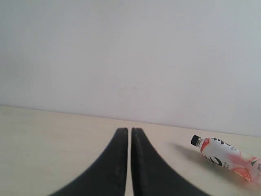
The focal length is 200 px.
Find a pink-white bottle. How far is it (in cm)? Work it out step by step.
Position in the image: (226, 156)
Edges: (224, 167), (233, 147)
Size in the image = √((233 − 224)² + (167 − 147)²) = 22 px
Real size ≈ 5.9 cm
Distance from the camera = focal length × real size / size in the image = 200 × 5.9 / 22 = 53.6 cm
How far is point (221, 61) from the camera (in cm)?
68.8
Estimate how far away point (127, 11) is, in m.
0.595
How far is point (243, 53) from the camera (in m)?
0.687
